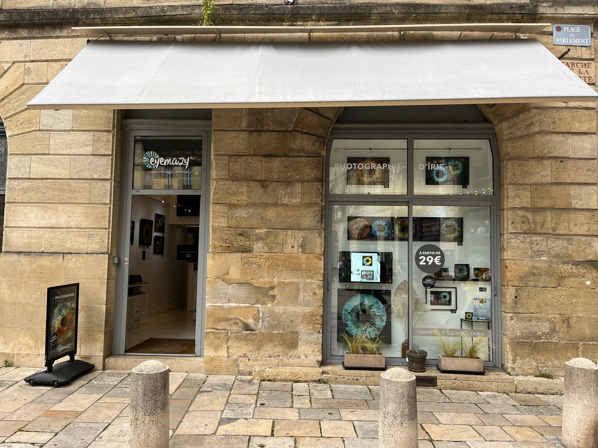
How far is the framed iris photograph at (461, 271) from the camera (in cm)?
637.5
